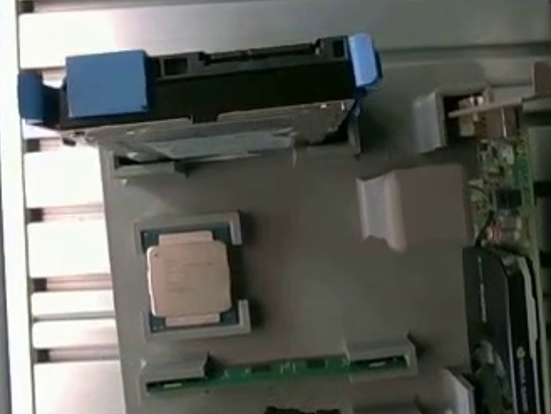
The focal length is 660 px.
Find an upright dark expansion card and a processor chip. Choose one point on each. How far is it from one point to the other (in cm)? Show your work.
Upright dark expansion card: at (511, 346), depth ≈ 29.0 cm
Processor chip: at (191, 277), depth ≈ 35.2 cm
Offset across the image ≈ 15.0 cm
Depth offset = 35.2 - 29.0 = 6.2 cm
Straight-line distance = √(offset across the image² + depth offset²) = √(15.0² + 6.2²) = 16.2 cm
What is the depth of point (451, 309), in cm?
36.1
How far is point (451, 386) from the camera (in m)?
0.353
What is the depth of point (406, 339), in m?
0.357
